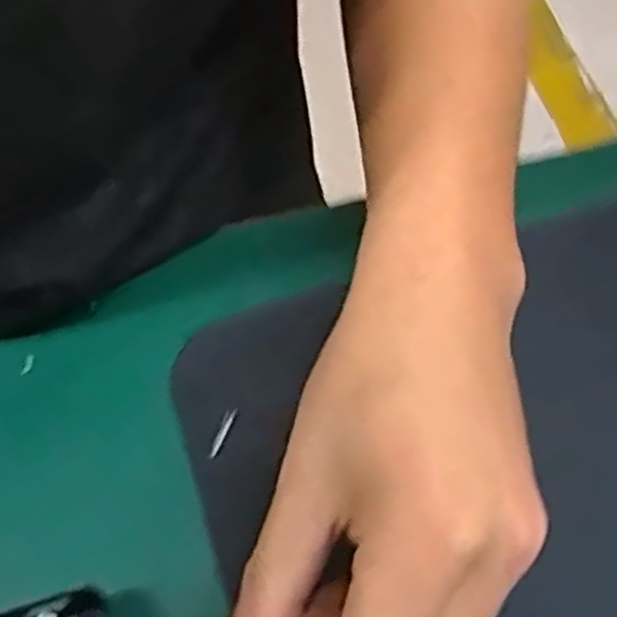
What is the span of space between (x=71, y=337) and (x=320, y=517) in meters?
0.163

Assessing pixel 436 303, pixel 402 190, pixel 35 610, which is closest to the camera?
pixel 436 303

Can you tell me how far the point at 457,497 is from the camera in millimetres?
179

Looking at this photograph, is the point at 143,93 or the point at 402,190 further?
the point at 143,93

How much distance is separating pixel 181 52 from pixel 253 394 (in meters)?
0.128

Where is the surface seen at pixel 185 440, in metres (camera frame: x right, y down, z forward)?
(-0.047, 0.051, 0.303)

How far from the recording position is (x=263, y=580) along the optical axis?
210 millimetres

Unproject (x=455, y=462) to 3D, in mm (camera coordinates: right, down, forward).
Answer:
(36, 37, 184)

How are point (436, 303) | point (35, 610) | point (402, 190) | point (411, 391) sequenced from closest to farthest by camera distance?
point (411, 391) → point (436, 303) → point (402, 190) → point (35, 610)

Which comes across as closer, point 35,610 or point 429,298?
point 429,298

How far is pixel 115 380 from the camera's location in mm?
319

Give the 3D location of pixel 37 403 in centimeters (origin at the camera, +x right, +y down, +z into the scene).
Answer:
(-10.7, 3.9, 32.0)

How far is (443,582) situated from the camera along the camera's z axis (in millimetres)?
174

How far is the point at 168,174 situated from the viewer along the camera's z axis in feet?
1.089

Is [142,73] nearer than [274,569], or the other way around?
[274,569]

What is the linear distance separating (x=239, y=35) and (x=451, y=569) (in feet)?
0.752

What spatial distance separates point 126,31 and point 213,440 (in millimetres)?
145

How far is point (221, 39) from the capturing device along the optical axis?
0.308 metres

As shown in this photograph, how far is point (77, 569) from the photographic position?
286 mm

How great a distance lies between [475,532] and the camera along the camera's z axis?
17.7 centimetres

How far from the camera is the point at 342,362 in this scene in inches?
8.40

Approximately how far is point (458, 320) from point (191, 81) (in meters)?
0.154

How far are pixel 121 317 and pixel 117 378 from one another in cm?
2.8
